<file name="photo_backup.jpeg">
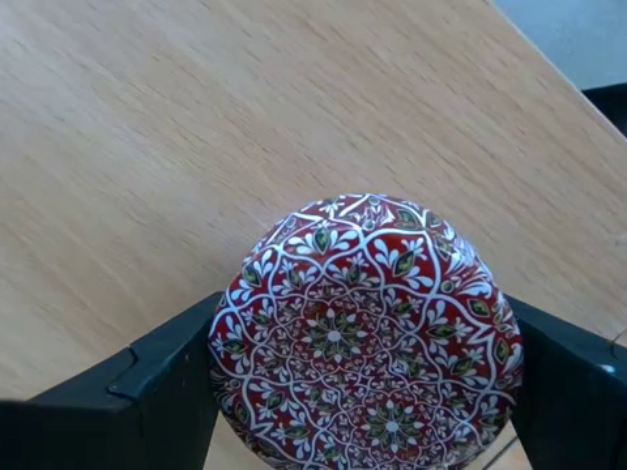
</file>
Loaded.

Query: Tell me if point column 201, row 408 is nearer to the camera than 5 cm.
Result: No.
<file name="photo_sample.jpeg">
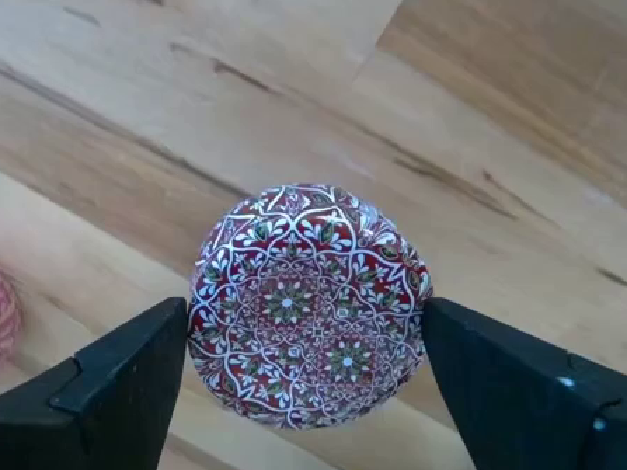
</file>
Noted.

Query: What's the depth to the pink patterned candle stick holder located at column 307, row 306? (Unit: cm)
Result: 10.4 cm.
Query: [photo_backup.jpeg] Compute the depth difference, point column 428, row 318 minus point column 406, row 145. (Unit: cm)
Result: -2.3 cm.
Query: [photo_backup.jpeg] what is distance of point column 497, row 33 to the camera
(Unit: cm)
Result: 9.5 cm.
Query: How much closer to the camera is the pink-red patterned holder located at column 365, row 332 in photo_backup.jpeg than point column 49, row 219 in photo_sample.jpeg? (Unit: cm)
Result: 7.5 cm.
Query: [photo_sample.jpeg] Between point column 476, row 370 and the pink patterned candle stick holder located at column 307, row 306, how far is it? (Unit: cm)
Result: 3.7 cm.
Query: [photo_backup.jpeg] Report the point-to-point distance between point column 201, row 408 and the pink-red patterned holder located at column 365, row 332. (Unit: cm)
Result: 3.6 cm.
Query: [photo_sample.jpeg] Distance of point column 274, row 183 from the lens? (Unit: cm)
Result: 13.7 cm.
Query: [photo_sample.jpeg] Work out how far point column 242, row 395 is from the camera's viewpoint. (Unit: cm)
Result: 11.0 cm.
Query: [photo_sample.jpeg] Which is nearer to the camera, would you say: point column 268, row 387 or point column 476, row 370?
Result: Point column 476, row 370.
